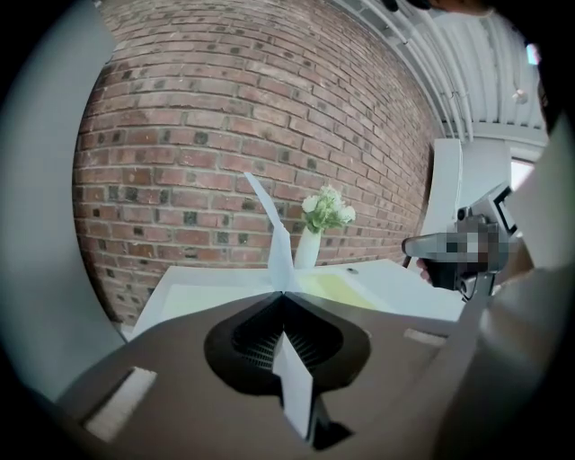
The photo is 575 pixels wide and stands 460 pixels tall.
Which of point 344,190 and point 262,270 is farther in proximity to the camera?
point 344,190

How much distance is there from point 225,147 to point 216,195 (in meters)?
0.142

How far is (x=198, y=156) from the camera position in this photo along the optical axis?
319 millimetres

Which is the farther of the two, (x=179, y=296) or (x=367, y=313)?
(x=179, y=296)

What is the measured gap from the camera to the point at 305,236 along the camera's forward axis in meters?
0.445

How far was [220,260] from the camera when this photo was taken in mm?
430

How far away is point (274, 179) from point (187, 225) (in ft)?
1.009

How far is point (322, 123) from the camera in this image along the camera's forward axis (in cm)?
42.2

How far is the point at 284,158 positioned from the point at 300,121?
14.9 centimetres

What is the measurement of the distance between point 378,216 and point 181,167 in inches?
36.46

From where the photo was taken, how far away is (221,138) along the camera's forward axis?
0.328 m

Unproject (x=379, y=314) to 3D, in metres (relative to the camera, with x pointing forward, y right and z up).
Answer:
(0.053, 0.047, -0.044)

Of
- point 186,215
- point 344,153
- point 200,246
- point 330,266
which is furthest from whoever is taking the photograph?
point 330,266

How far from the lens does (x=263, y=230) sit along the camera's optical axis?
1.503ft

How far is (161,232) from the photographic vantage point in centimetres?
33.1

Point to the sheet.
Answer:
(278, 241)

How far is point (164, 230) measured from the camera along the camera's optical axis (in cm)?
33.4

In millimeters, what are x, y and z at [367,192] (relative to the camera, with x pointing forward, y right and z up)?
(607, 411, 176)
